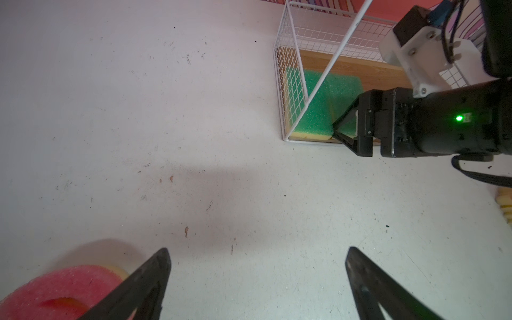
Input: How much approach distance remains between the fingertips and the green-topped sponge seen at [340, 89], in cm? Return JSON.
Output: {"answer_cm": 25.3}
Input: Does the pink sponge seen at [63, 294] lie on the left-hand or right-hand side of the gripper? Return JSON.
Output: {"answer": "left"}
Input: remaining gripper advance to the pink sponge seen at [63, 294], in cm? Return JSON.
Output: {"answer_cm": 1.8}
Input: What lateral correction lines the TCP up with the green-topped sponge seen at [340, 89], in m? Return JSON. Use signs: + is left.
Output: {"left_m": -0.140}
